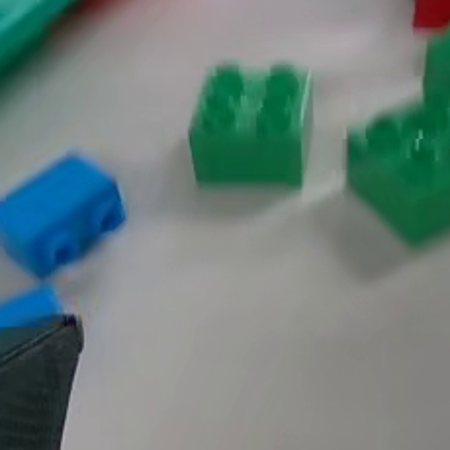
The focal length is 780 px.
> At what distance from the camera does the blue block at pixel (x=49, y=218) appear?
Roughly 20.0 cm
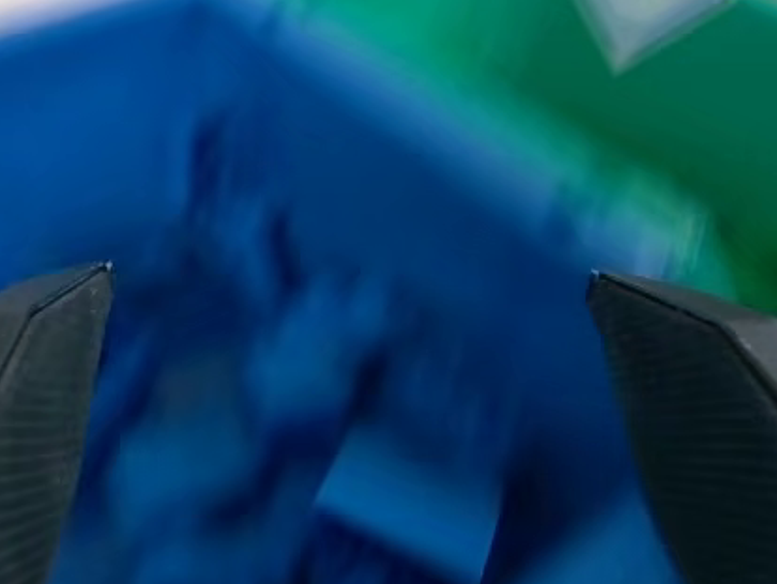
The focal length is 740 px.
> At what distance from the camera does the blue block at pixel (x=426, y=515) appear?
Roughly 14.8 cm
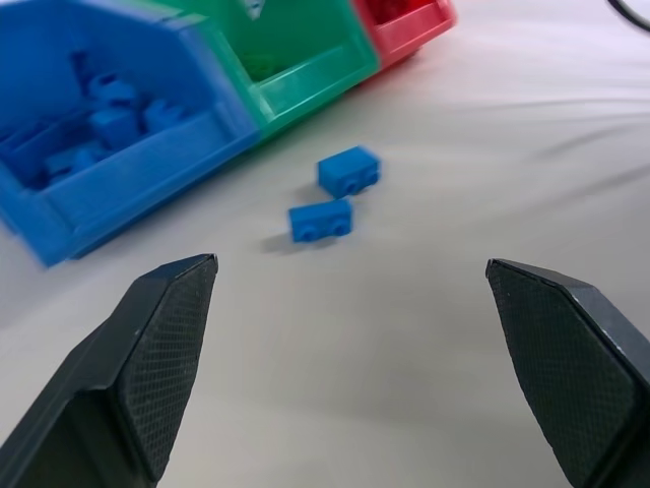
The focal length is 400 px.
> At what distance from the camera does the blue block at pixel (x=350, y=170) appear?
Roughly 22.1 cm
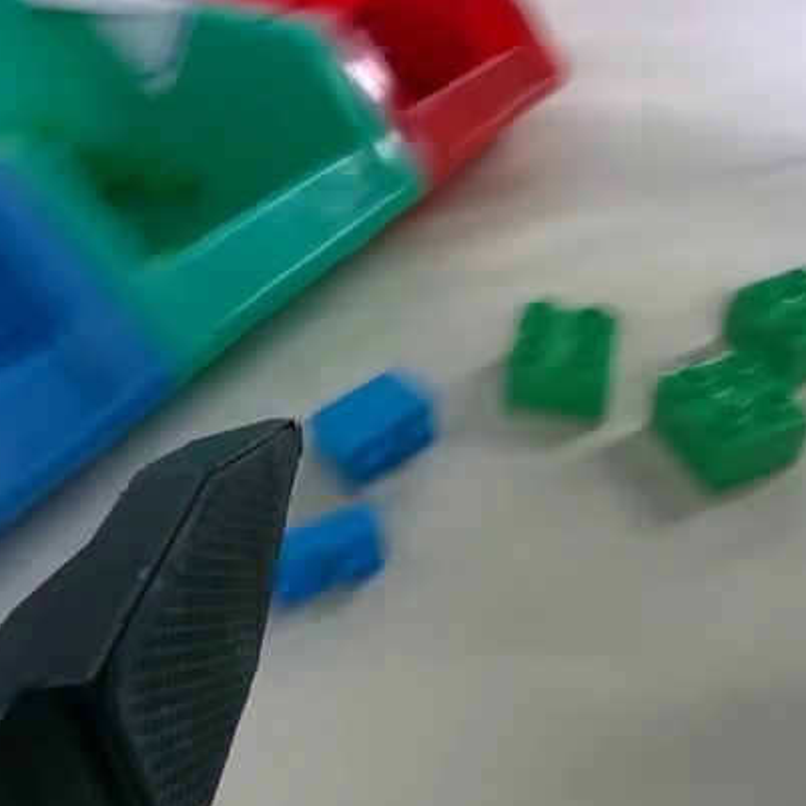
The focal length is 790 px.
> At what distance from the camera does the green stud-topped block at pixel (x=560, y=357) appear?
Roughly 23.6 cm
